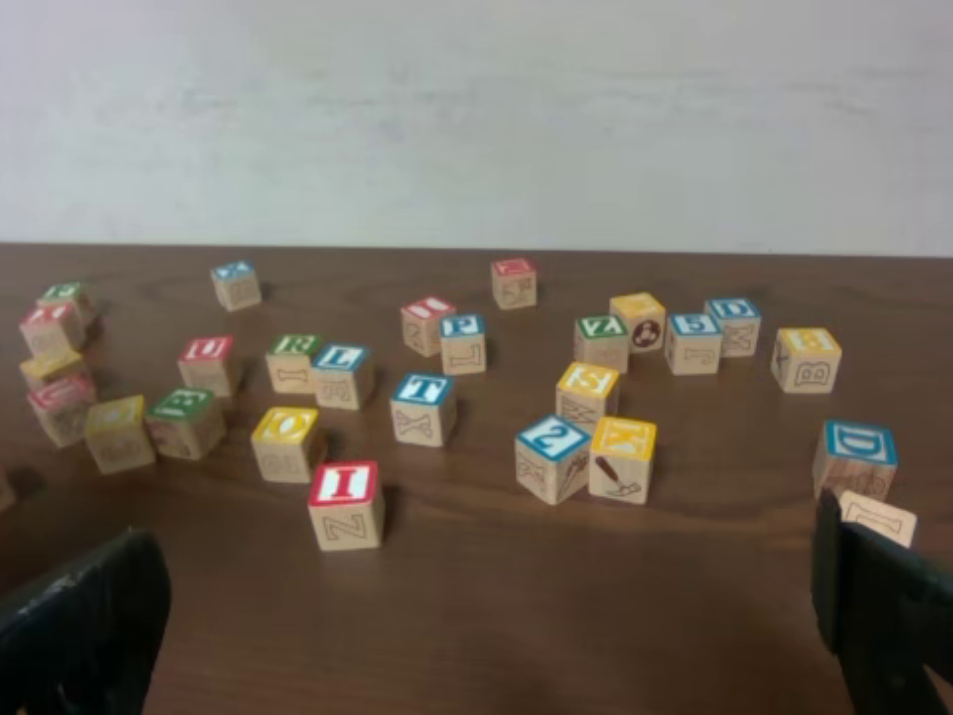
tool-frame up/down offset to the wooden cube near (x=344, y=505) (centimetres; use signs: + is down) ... 11.5
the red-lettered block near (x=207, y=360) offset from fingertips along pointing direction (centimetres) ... 30.2
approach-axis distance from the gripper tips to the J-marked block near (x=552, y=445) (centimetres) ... 20.4
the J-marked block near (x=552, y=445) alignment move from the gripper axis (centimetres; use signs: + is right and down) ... 3.2, 10.4
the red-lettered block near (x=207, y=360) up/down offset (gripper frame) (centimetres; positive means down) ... 10.4
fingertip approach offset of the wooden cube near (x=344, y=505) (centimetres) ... 16.9
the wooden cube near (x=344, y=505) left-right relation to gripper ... left
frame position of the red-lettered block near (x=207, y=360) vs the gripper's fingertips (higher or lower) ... higher
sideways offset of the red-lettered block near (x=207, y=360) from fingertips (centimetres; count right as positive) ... -18.2
